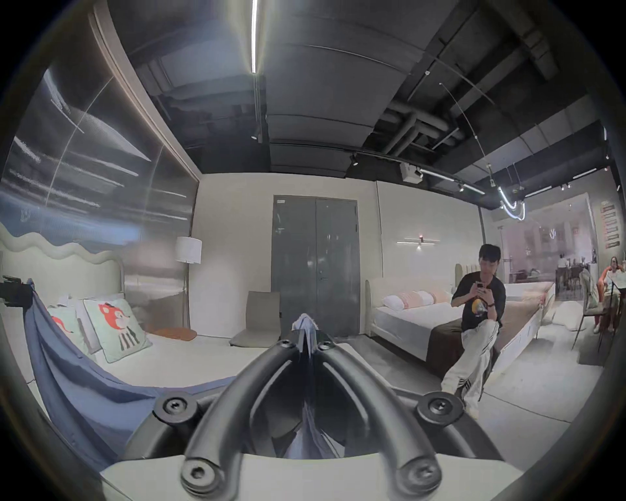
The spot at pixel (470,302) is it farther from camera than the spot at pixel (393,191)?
no
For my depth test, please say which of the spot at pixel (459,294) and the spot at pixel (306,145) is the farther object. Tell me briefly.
The spot at pixel (306,145) is further.
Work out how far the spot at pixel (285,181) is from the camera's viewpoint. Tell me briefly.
I'd estimate 3.00 metres.
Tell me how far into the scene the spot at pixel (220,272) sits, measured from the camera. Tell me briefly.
Its depth is about 2.62 metres.
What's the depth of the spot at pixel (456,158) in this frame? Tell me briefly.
Maybe 2.70 metres.
